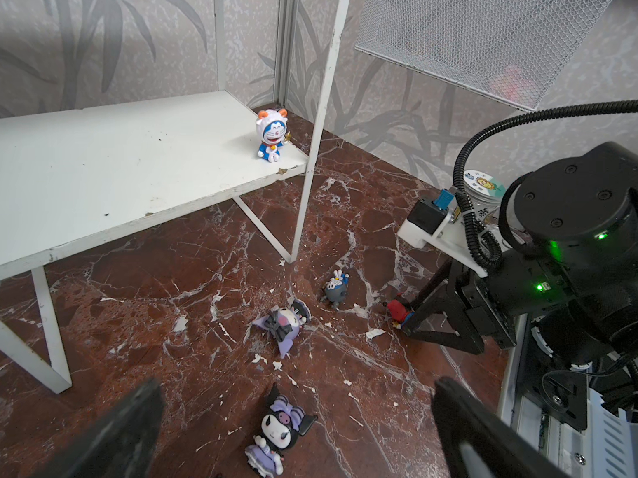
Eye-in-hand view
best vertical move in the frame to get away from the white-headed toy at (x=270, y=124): down
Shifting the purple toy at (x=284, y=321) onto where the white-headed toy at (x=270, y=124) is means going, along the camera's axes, 1.1cm to the left, 19.3cm up and 5.2cm back.
